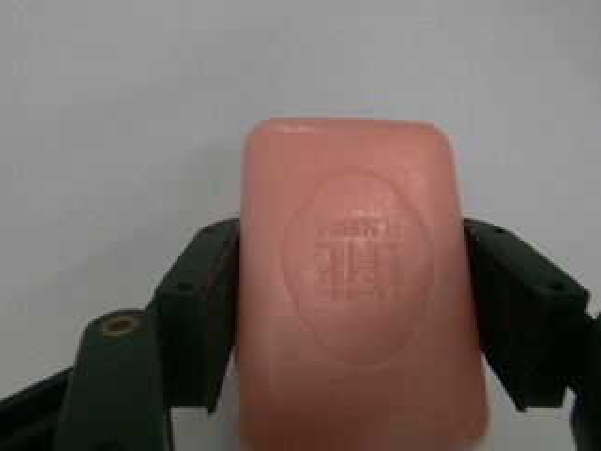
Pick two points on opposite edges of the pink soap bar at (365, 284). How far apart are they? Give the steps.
Physical size: about 4.4 cm
Edge pixels: (239, 284), (470, 284)
Apparent size = 470 - 239 = 231 px
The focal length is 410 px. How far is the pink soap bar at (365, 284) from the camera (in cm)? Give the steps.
Depth = focal length * physical size / apparent size = 410 * 4.4 / 231 = 7.8 cm
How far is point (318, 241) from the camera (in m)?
0.07
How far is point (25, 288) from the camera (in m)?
0.12
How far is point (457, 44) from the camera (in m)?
0.17
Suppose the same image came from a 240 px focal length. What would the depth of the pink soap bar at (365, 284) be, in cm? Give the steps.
Depth = focal length * physical size / apparent size = 240 * 4.4 / 231 = 4.6 cm
